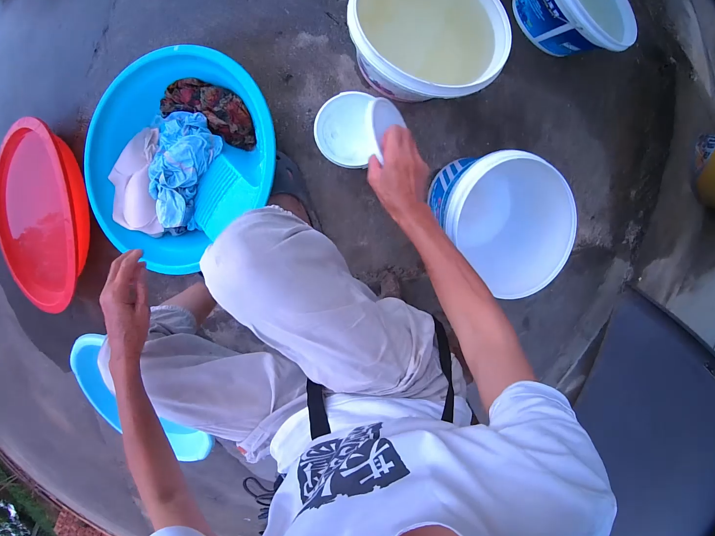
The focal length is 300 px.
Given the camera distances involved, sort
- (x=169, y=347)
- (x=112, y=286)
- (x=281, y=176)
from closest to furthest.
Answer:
(x=112, y=286) → (x=169, y=347) → (x=281, y=176)

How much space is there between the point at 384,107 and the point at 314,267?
0.988 ft

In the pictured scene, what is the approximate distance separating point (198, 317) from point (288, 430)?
0.930ft

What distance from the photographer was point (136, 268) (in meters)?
0.303

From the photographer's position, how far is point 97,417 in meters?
0.777

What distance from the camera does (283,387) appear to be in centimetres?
45.4

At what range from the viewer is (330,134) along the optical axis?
586 millimetres

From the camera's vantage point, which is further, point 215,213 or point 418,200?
point 215,213

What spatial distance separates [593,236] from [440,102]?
2.060ft

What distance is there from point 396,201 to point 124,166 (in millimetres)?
624

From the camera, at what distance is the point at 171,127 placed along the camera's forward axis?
20.24 inches

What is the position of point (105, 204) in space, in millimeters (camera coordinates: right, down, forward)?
(-586, -146, 508)

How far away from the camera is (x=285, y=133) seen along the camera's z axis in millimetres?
623

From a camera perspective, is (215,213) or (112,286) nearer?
(112,286)

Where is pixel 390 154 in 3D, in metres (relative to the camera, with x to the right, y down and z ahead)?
(0.047, -0.154, 0.391)

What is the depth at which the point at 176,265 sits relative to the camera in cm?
55.1

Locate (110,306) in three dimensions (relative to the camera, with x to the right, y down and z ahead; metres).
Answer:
(-0.292, 0.048, 0.268)

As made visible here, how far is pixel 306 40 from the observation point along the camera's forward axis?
0.530 meters

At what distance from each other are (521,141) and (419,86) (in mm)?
416

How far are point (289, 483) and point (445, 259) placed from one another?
1.125 ft

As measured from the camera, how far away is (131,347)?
0.902 ft

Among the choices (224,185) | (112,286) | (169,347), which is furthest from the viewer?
(224,185)

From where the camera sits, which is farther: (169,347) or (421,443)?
(169,347)
